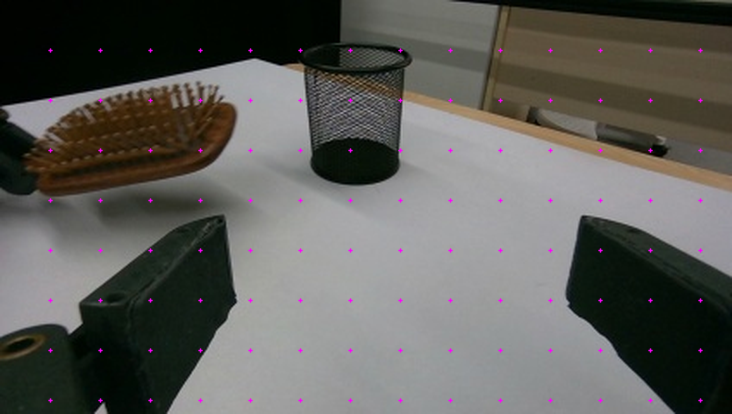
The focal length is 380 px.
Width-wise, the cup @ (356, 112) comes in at 3 inches.
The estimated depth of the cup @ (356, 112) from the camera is 11 inches.
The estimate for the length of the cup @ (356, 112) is 5 inches.
